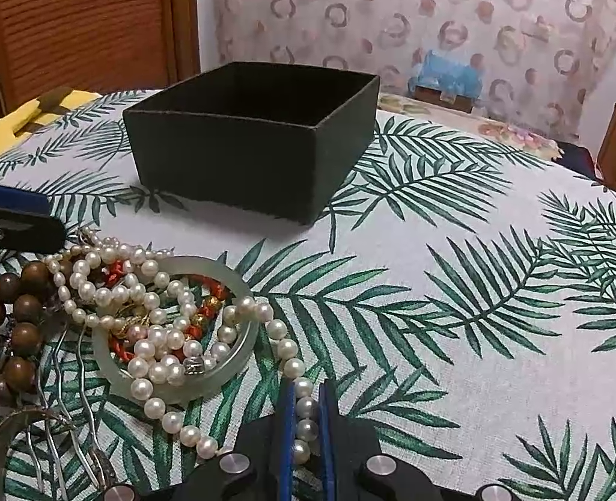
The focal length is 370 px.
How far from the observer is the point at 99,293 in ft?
0.44

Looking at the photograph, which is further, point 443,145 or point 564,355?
point 443,145

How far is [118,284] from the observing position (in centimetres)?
14.5

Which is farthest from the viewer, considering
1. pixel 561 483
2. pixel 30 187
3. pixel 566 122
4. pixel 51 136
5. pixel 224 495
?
pixel 566 122

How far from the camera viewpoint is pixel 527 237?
0.20 metres

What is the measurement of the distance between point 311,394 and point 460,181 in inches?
7.64

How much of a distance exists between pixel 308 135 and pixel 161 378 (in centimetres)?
12.0

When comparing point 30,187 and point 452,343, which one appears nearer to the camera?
point 452,343

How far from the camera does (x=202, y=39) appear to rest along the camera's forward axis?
6.678 feet

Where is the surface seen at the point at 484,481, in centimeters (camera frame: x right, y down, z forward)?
(6.2, 7.7, 9.9)

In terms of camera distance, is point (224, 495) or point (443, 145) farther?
point (443, 145)

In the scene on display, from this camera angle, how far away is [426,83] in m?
1.78

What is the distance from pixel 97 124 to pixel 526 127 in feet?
6.84

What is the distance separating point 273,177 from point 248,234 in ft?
0.11

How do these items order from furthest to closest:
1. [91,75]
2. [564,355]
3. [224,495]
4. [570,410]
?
[91,75]
[564,355]
[570,410]
[224,495]

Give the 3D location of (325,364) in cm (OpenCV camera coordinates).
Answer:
(0.7, 4.3, 13.7)

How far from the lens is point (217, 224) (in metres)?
0.20

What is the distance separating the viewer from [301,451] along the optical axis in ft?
0.35

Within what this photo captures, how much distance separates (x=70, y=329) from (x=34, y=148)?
1.027ft

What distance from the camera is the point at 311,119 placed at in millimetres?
286

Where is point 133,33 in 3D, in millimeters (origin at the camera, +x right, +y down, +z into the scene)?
(-577, -760, 1001)

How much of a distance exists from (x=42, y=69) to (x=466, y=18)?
1.90m

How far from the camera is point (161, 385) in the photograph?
0.12 meters
